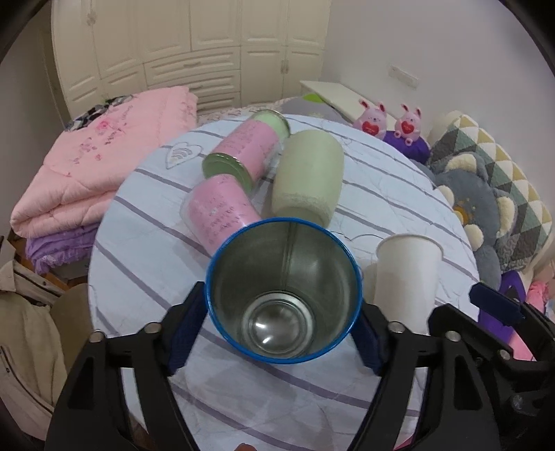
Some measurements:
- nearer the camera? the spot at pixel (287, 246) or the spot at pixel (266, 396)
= spot at pixel (287, 246)
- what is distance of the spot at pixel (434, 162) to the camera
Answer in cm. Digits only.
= 69.3
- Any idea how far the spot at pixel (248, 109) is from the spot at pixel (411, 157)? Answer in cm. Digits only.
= 113.1
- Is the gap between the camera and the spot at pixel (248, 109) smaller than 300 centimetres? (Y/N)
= Y
